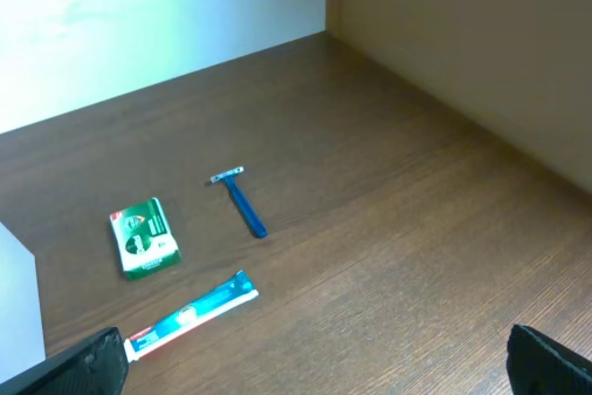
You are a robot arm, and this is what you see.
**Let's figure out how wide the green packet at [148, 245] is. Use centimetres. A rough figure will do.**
About 5 centimetres.

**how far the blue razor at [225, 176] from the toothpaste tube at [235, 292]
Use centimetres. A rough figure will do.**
About 18 centimetres.

